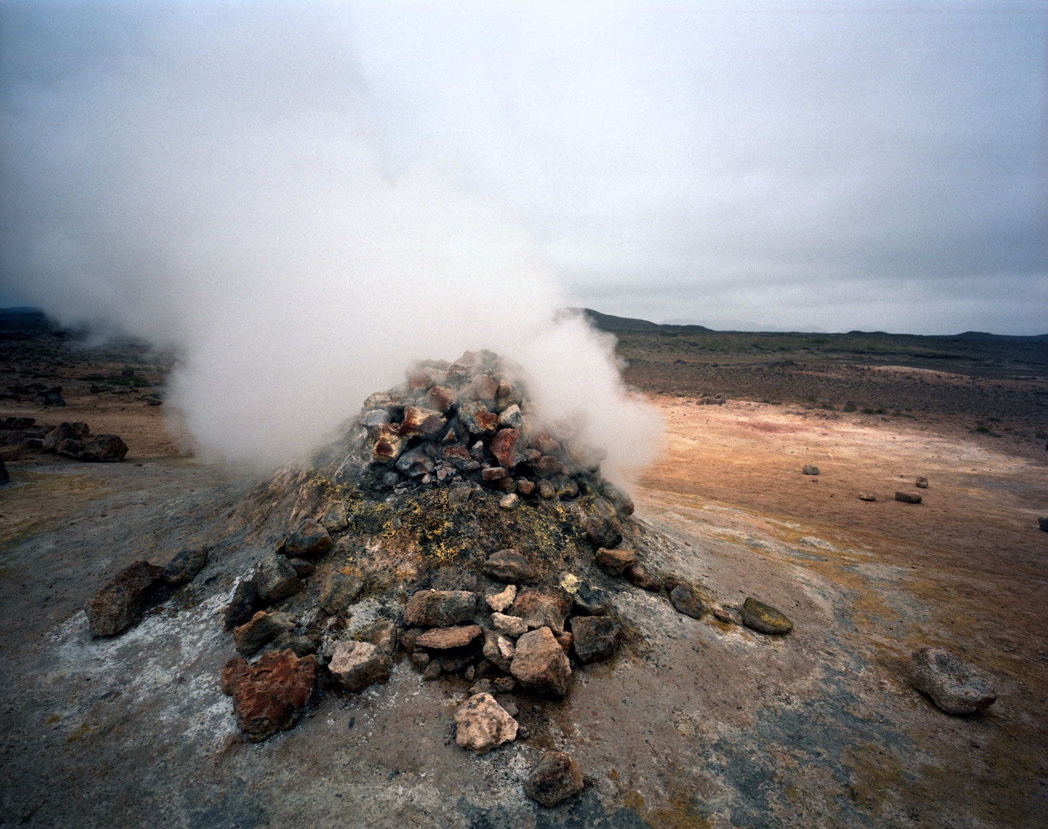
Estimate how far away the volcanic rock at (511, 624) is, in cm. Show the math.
Endpoints: (491, 618), (528, 627)
Physical size ≈ 31.8 cm
Size in the image = √((528 − 491)² + (627 − 618)²) = 38 px
Focal length ≈ 450 px
Distance from the camera = focal length × physical size / size in the image = 450 × 31.8 / 38 = 376.6 cm
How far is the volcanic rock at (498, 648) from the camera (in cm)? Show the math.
Endpoints: (485, 630), (508, 671)
Physical size ≈ 37.2 cm
Size in the image = √((508 − 485)² + (671 − 630)²) = 47 px
Distance from the camera = focal length × physical size / size in the image = 450 × 37.2 / 47 = 356.2 cm
